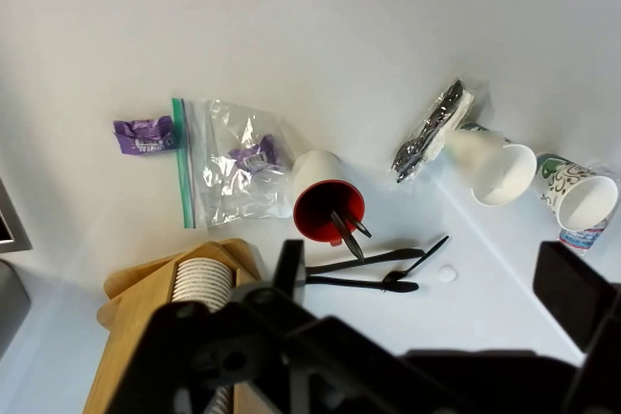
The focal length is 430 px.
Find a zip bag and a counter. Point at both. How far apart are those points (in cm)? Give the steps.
Zip bag: at (218, 192), depth ~ 59.2 cm
Counter: at (474, 317), depth ~ 83.9 cm
Offset in the image plane ~ 49.0 cm
Depth offset = 83.9 - 59.2 = 24.7 cm
Straight-line distance = sqrt(offset in the image plane**2 + depth offset**2) = sqrt(49.0**2 + 24.7**2) = 54.9 cm
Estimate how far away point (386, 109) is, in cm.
58.2
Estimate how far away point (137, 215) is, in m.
0.596
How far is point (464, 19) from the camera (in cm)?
53.6
